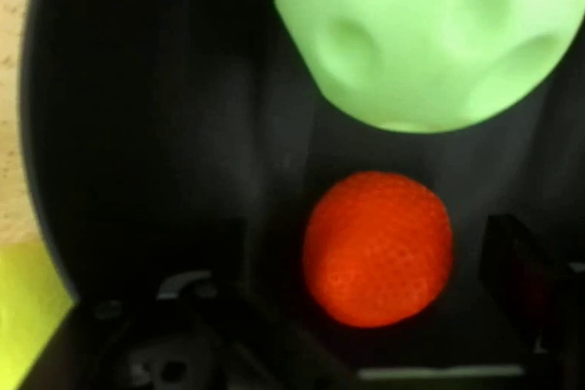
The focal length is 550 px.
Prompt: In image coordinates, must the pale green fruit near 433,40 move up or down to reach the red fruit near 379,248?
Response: Down.

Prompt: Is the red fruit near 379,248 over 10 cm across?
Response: No.

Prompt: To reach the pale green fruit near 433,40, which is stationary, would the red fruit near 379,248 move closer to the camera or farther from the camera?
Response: Closer.

